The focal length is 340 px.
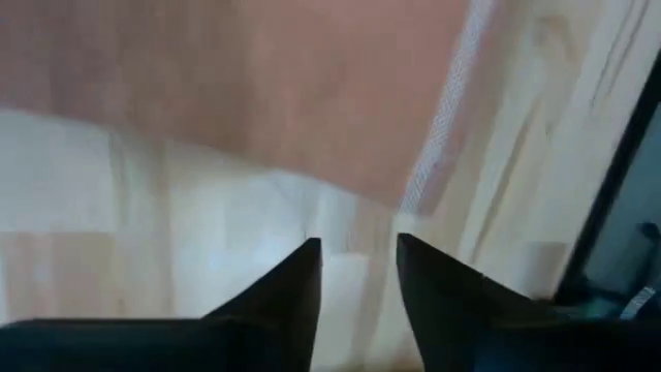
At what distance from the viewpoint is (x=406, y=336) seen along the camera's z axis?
232mm

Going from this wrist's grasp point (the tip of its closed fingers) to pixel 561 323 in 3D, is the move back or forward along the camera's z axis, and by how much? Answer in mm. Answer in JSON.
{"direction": "back", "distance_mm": 68}

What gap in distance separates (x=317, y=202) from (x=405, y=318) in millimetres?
113

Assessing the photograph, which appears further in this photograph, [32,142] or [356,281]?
[356,281]

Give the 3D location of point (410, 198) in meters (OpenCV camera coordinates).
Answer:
(0.043, 0.005, 0.185)

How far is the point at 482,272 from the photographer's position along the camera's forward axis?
9.02 inches

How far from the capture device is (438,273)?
0.076 m

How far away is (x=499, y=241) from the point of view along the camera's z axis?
0.728 ft

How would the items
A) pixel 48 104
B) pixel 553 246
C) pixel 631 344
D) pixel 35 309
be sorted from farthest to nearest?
pixel 553 246 → pixel 35 309 → pixel 48 104 → pixel 631 344

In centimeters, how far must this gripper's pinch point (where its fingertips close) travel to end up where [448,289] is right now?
4.2

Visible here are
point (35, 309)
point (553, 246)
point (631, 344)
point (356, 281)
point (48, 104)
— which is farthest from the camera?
point (553, 246)

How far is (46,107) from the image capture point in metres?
0.119

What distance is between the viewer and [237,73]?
134 mm

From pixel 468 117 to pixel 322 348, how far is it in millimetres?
164

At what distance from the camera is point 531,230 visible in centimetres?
22.8

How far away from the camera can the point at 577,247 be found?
0.251m

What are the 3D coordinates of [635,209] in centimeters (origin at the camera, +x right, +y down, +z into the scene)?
(22.3, 1.5, 24.3)

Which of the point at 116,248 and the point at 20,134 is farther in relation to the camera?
the point at 116,248

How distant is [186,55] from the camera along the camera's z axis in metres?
0.126

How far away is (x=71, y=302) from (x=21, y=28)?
11.3 cm

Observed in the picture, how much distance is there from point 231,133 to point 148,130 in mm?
32

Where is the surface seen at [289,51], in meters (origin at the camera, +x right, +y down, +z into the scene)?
(-0.018, -0.056, 0.136)

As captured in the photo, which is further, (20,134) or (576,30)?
(576,30)

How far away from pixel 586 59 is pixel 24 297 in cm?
30.1

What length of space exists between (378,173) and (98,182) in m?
0.124

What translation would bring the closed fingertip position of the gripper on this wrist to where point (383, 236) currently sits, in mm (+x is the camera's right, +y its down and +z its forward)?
(19, 8, 81)

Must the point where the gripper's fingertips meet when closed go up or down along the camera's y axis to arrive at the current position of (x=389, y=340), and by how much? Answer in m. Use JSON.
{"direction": "down", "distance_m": 0.085}
